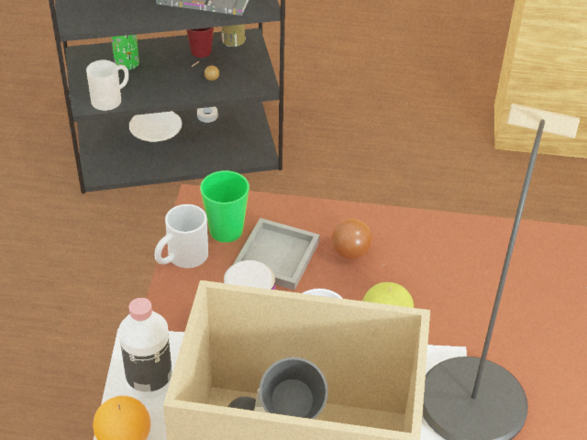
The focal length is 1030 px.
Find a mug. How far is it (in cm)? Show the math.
Position in the image: (184, 243)
Opposite edges: (181, 204), (181, 267)
Span in the image = 267 - 204 = 63 px
Real span ≈ 10.0 cm
Depth = focal length × real span / span in the image = 1030 × 10.0 / 63 = 163.5 cm
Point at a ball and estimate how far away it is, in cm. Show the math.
Position in the image: (351, 238)
Opposite edges: (332, 238), (371, 238)
Span in the image = 371 - 332 = 39 px
Real span ≈ 6.2 cm
Depth = focal length × real span / span in the image = 1030 × 6.2 / 39 = 163.7 cm
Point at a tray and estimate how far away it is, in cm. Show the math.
Position in the image: (281, 250)
Opposite edges: (249, 236), (307, 264)
Span in the image = √((307 - 249)² + (264 - 236)²) = 64 px
Real span ≈ 11.0 cm
Depth = focal length × real span / span in the image = 1030 × 11.0 / 64 = 177.0 cm
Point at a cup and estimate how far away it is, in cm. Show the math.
Position in the image: (293, 389)
Opposite edges: (261, 382), (327, 391)
Span in the image = √((327 - 261)² + (391 - 382)²) = 67 px
Real span ≈ 8.3 cm
Depth = focal length × real span / span in the image = 1030 × 8.3 / 67 = 127.6 cm
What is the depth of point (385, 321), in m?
1.322
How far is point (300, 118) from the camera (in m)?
3.066
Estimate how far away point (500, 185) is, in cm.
287.2
